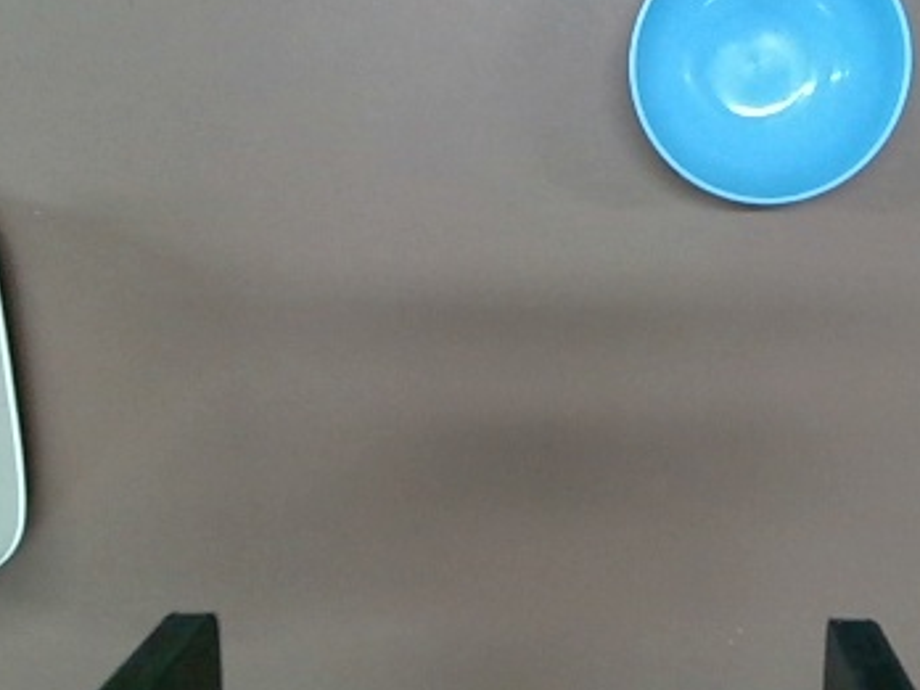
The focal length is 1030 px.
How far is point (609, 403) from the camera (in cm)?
57.1
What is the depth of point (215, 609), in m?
0.60
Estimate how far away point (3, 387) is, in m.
0.55
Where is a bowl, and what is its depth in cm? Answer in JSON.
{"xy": [770, 38], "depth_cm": 52.3}
